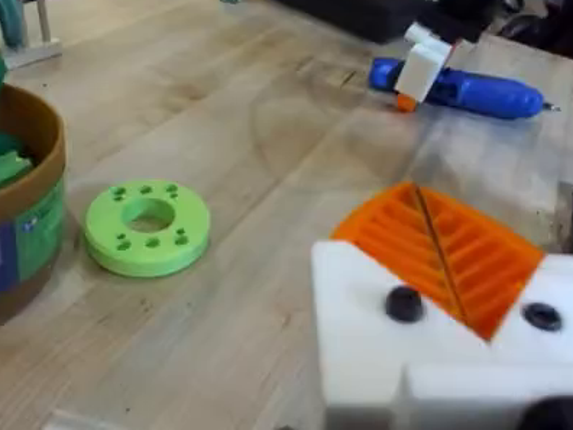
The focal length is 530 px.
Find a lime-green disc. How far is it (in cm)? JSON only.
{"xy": [146, 219], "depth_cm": 39.9}
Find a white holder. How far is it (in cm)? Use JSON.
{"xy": [38, 51], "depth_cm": 57.3}
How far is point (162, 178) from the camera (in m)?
0.446
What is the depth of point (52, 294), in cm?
33.6
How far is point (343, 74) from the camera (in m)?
0.675
